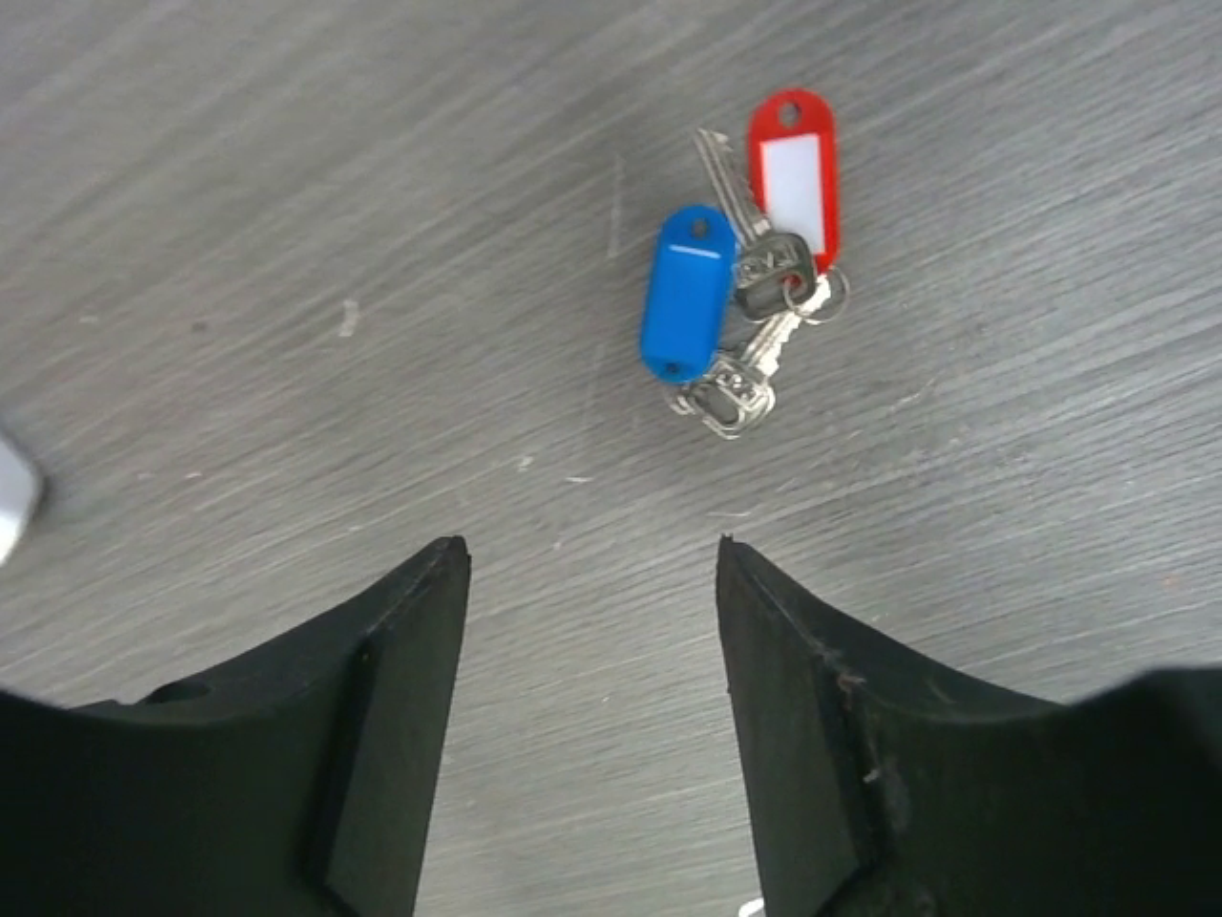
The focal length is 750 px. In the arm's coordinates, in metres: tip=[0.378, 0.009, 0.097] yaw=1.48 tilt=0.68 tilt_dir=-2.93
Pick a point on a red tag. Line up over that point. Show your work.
Red tag: pixel (791, 134)
Where the gripper would land: (656, 464)
Offset right in the picture ≈ 0.034 m
Offset up in the picture ≈ 0.090 m
Picture right, in the arm's axes = (cos(yaw), sin(yaw)) = (cos(1.48), sin(1.48)) = (0.091, 0.996)
Picture up, in the arm's axes = (-sin(yaw), cos(yaw)) = (-0.996, 0.091)
Move = offset right × picture right + offset up × picture up = 0.034 × (0.091, 0.996) + 0.090 × (-0.996, 0.091) = (-0.087, 0.042) m
Target = tip + move = (0.378, 0.009) + (-0.087, 0.042) = (0.291, 0.051) m
Length of the move = √((-0.087)² + 0.042²) = 0.097 m
Lined up to begin with (within 0.02 m)? 0.097 ≥ 0.02, so no
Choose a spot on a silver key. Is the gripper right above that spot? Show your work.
Silver key: pixel (774, 266)
Where the gripper would land: (656, 464)
Offset right in the picture ≈ 0.032 m
Offset up in the picture ≈ 0.058 m
Picture right, in the arm's axes = (cos(yaw), sin(yaw)) = (cos(1.48), sin(1.48)) = (0.091, 0.996)
Picture up, in the arm's axes = (-sin(yaw), cos(yaw)) = (-0.996, 0.091)
Move = offset right × picture right + offset up × picture up = 0.032 × (0.091, 0.996) + 0.058 × (-0.996, 0.091) = (-0.055, 0.037) m
Target = tip + move = (0.378, 0.009) + (-0.055, 0.037) = (0.323, 0.046) m
Length of the move = √((-0.055)² + 0.037²) = 0.066 m
Lined up (within 0.02 m)? 0.066 ≥ 0.02, so no
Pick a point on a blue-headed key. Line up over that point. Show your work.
Blue-headed key: pixel (697, 247)
Where the gripper would land: (656, 464)
Offset right in the picture ≈ 0.011 m
Offset up in the picture ≈ 0.062 m
Picture right, in the arm's axes = (cos(yaw), sin(yaw)) = (cos(1.48), sin(1.48)) = (0.091, 0.996)
Picture up, in the arm's axes = (-sin(yaw), cos(yaw)) = (-0.996, 0.091)
Move = offset right × picture right + offset up × picture up = 0.011 × (0.091, 0.996) + 0.062 × (-0.996, 0.091) = (-0.061, 0.017) m
Target = tip + move = (0.378, 0.009) + (-0.061, 0.017) = (0.317, 0.026) m
Length of the move = √((-0.061)² + 0.017²) = 0.063 m
Lined up to begin with (within 0.02 m)? 0.063 ≥ 0.02, so no
